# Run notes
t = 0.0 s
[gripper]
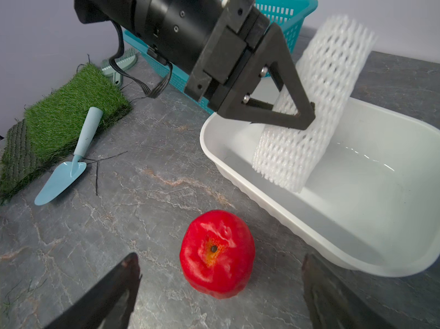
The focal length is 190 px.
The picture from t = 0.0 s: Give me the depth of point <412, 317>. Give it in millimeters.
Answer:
164mm
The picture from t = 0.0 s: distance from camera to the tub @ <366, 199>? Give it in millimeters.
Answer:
216mm
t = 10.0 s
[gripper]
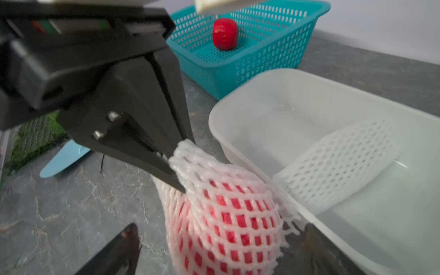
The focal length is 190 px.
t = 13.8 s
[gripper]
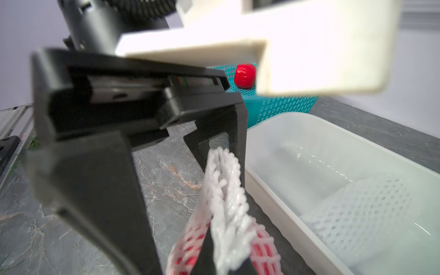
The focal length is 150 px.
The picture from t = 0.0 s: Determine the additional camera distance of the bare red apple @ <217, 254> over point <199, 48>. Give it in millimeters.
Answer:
42mm
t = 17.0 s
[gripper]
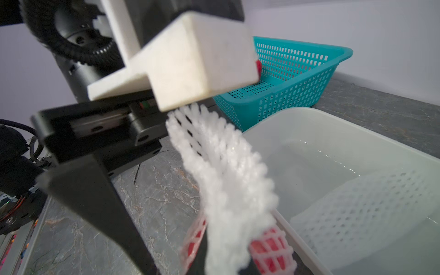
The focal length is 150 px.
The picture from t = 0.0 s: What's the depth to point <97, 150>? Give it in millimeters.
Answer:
372mm
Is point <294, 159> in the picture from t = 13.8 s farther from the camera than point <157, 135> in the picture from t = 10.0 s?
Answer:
yes
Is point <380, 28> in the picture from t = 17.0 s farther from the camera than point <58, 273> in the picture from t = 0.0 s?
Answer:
yes
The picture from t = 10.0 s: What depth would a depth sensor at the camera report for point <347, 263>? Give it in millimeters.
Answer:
68mm
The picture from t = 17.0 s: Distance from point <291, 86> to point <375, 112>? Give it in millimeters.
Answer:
205mm
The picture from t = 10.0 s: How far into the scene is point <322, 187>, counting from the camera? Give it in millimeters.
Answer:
184mm
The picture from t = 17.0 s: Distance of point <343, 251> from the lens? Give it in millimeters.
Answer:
136mm
